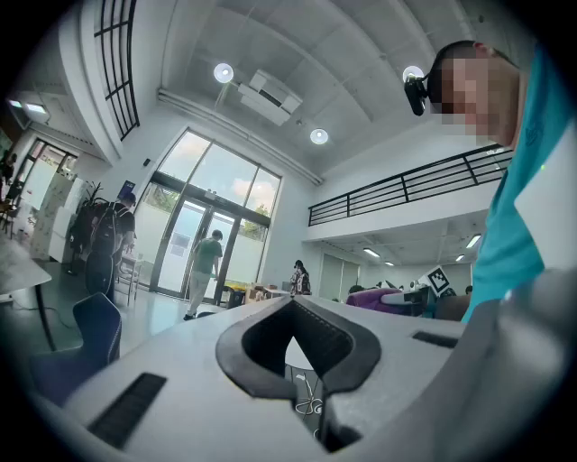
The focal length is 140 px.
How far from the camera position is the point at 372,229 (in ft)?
9.216

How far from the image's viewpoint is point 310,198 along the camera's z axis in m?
5.160

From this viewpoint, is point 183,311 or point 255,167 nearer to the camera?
point 183,311

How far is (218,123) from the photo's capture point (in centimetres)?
306.0

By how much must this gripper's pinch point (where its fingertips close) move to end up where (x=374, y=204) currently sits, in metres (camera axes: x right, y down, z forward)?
(2.128, -0.668, 2.995)

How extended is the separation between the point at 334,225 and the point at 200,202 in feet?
12.211

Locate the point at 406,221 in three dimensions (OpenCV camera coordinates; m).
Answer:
(2.333, -0.143, 2.258)

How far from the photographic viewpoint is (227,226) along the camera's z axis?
3603mm

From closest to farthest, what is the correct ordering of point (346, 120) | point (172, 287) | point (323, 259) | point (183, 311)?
1. point (183, 311)
2. point (172, 287)
3. point (346, 120)
4. point (323, 259)

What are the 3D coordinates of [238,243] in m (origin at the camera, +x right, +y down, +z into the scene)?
(-1.464, 0.413, 3.715)

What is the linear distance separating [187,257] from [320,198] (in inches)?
176.53

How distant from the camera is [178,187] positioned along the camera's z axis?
2.846m

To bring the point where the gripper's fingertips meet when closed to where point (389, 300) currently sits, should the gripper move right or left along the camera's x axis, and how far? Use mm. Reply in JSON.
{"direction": "right", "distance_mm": 221}

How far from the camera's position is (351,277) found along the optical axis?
20.649 feet

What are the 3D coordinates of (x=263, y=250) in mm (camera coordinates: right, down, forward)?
(-796, 657, 4035)

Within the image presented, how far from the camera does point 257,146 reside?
395.9 centimetres

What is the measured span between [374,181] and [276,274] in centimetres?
380.2

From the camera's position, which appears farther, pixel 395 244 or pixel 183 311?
pixel 395 244

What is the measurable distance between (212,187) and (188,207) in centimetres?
85.8

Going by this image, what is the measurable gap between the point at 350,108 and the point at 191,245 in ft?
19.523

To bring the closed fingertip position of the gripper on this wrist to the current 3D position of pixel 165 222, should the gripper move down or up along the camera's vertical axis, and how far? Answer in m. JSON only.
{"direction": "up", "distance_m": 0.205}

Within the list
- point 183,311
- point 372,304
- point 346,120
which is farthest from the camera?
point 346,120

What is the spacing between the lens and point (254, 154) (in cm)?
403.5

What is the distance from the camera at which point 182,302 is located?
241.0 centimetres

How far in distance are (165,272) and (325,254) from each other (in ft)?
17.082

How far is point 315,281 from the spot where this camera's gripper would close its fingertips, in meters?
5.025

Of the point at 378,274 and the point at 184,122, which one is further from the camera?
the point at 378,274
